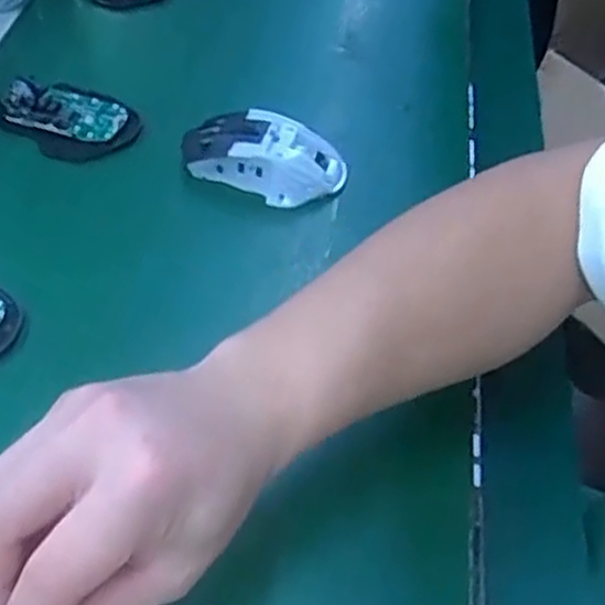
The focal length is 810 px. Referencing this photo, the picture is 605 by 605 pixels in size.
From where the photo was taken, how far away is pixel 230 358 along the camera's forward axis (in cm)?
34.8

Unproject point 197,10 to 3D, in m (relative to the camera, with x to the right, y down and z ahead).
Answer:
(-0.096, -0.268, 0.716)

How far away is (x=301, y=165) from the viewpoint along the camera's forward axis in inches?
21.65

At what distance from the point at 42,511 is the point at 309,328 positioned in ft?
0.421

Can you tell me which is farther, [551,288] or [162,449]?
[551,288]

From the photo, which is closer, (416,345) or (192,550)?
(192,550)

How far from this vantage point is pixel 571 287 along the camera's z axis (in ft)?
1.282

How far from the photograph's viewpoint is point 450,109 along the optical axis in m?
0.643

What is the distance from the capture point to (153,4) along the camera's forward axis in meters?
0.719

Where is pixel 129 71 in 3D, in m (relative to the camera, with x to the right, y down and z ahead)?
(-0.151, -0.202, 0.684)

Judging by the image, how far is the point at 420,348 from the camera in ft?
1.230

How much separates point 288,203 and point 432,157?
131mm

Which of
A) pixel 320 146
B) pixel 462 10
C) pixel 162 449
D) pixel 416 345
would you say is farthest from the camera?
pixel 462 10

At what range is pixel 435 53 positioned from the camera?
2.202 ft

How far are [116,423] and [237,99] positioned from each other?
0.424 metres

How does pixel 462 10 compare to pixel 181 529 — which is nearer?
pixel 181 529

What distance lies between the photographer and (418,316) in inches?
14.34

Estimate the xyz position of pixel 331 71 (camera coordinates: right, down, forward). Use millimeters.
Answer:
(24, -191, 656)

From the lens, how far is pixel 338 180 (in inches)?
22.35

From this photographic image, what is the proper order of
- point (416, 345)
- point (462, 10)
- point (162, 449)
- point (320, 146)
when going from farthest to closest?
1. point (462, 10)
2. point (320, 146)
3. point (416, 345)
4. point (162, 449)

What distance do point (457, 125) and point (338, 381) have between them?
0.341 meters

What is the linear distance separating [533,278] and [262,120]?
25.1cm
